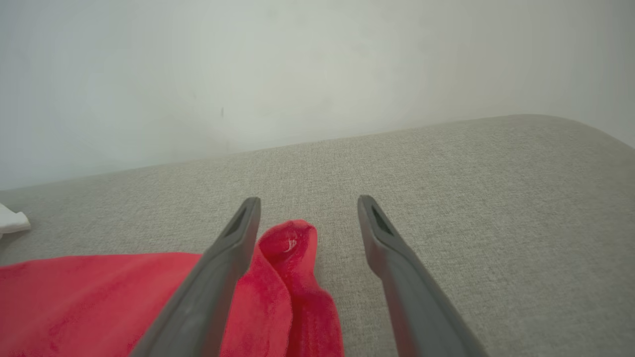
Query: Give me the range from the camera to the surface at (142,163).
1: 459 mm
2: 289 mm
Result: 1
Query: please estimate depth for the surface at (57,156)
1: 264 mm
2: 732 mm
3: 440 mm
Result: 3
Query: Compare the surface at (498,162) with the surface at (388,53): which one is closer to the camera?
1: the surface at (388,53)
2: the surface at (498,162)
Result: 2
